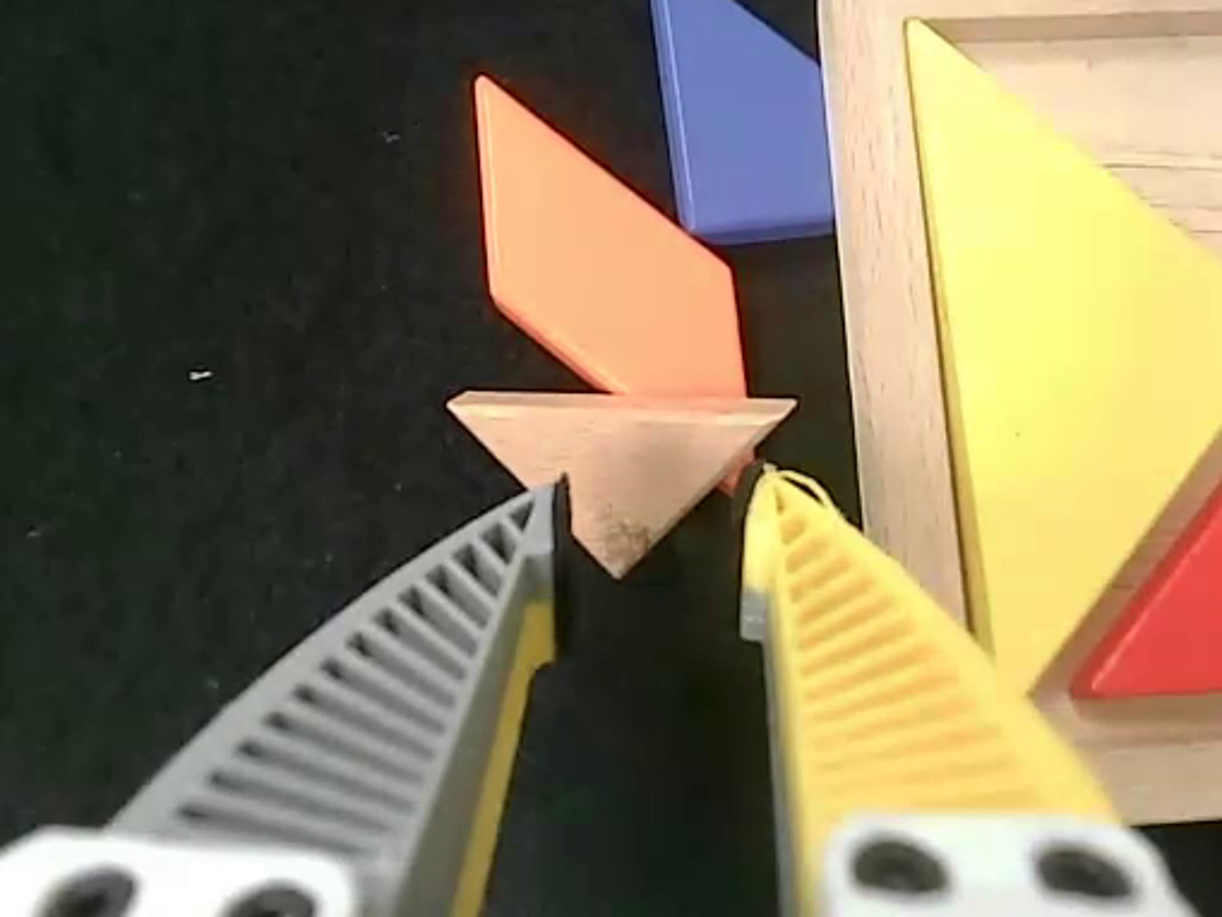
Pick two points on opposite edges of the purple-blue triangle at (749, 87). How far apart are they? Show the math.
Real size ≈ 2.4 cm
Edge pixels: (664, 98), (819, 79)
Apparent size = sqrt((819 - 664)^2 + (98 - 79)^2) = 156 px
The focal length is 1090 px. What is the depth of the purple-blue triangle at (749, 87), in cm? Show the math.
Depth = focal length * real size / apparent size = 1090 * 2.4 / 156 = 16.8 cm
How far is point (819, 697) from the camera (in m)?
0.095
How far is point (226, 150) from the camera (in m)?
0.169
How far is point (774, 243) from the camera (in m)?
0.165
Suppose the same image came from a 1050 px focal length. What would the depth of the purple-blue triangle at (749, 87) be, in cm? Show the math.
Depth = focal length * real size / apparent size = 1050 * 2.4 / 156 = 16.2 cm
